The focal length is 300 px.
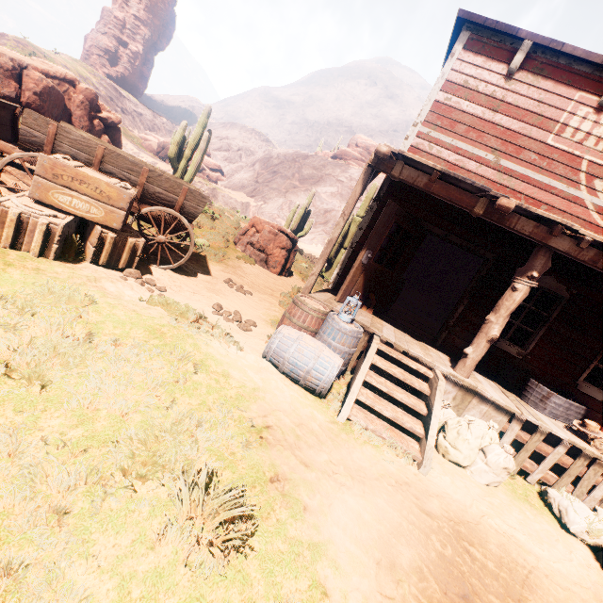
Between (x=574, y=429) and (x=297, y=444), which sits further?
(x=574, y=429)

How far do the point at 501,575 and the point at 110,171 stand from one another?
724 centimetres

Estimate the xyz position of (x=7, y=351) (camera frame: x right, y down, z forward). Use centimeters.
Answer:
(-248, 43, 254)

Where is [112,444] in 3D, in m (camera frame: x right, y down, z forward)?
(-1.43, 1.08, 2.29)

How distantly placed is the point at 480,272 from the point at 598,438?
345 centimetres

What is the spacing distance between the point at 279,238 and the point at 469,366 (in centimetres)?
706

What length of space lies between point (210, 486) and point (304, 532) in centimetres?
80

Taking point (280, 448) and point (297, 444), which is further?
point (297, 444)

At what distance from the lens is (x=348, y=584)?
2.12 metres

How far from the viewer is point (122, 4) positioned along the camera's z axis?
4919cm

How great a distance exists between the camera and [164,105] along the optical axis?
6669 cm

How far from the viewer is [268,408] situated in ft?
10.8

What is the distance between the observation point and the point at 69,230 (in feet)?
13.5

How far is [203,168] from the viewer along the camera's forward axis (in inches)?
1738

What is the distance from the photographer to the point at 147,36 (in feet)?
169

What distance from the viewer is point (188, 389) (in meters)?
2.98

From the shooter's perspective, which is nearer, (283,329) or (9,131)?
(283,329)

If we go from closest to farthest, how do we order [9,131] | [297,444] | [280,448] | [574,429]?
[280,448], [297,444], [9,131], [574,429]

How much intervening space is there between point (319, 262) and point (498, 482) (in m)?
4.35

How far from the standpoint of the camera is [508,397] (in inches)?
215

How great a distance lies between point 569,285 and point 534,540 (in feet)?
16.0

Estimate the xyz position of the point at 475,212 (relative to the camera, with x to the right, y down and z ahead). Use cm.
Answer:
(268, -138, 466)

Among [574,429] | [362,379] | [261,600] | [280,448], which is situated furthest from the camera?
[574,429]
